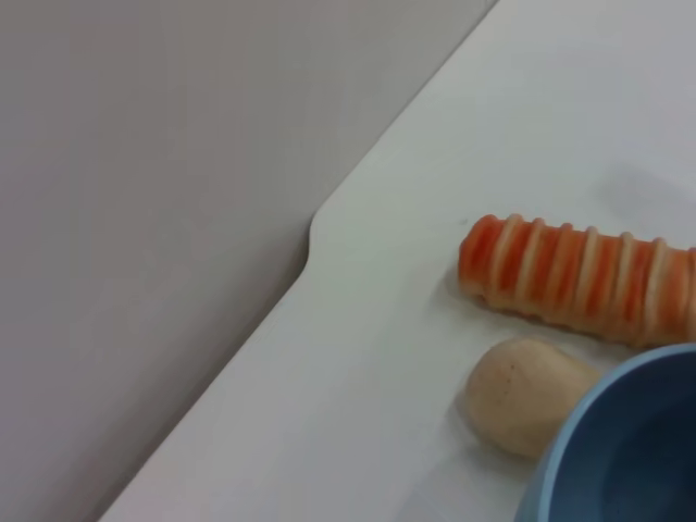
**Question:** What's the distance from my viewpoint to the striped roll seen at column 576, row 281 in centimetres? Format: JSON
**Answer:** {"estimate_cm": 35.8}

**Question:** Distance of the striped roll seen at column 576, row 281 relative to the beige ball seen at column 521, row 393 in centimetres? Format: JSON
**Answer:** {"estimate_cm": 8.3}

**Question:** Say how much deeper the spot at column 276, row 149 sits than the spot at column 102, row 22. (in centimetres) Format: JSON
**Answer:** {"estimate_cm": 13.8}

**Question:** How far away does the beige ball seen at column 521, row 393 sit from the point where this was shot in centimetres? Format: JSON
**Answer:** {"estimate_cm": 30.9}

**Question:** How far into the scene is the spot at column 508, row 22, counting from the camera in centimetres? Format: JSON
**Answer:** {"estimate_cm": 61.9}

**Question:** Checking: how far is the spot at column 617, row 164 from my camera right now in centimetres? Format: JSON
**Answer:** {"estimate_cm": 46.7}

